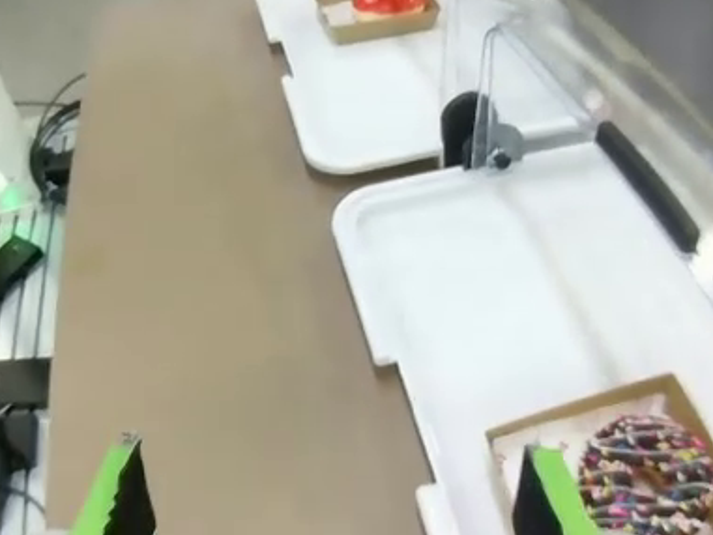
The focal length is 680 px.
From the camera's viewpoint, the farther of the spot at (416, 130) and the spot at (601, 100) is the spot at (416, 130).
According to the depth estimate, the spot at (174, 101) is 761 millimetres from the camera.
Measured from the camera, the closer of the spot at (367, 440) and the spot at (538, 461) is the spot at (538, 461).
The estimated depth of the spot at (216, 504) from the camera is 431 millimetres.
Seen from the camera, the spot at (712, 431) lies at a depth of 427 millimetres.
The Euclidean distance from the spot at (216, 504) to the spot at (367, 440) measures 112 millimetres.
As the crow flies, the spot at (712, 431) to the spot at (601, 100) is 244 millimetres.
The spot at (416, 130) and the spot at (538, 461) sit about 563 millimetres from each other.
